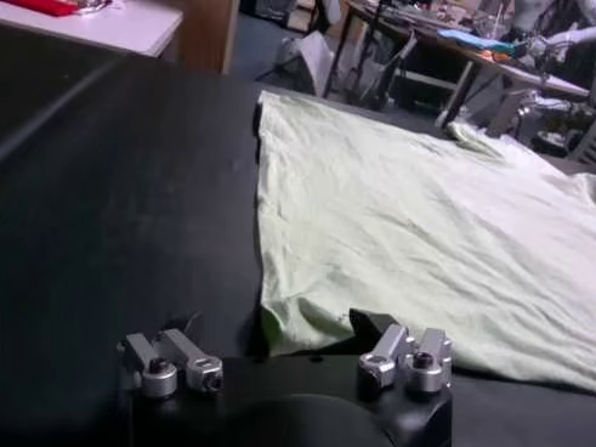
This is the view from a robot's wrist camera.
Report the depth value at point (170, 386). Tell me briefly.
It's 14.8 cm away.

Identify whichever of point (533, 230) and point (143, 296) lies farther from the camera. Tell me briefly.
Point (533, 230), by depth.

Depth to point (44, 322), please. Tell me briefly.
19.9 cm, roughly.

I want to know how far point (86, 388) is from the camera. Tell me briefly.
I'd estimate 18.0 cm.

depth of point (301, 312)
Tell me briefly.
Depth: 25.0 cm.

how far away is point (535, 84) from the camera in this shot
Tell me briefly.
That's 156.6 cm.

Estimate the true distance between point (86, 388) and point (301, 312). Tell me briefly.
It comes to 12.6 cm.

